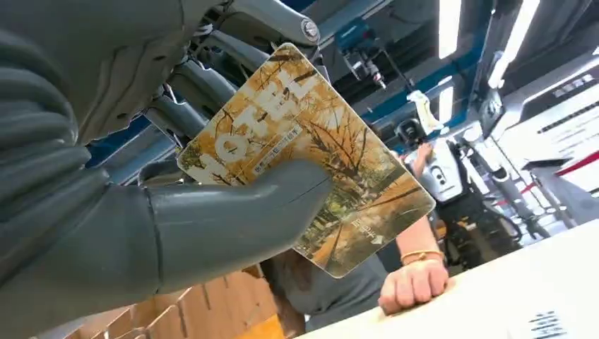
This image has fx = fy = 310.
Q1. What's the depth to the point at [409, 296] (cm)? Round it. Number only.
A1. 37

